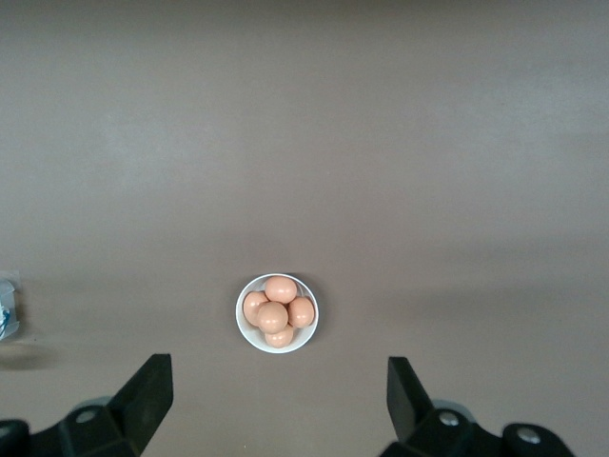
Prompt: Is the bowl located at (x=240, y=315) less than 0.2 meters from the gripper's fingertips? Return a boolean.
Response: false

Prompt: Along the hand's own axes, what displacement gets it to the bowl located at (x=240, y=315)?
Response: 0.083 meters left, 0.108 meters down, 0.364 meters forward

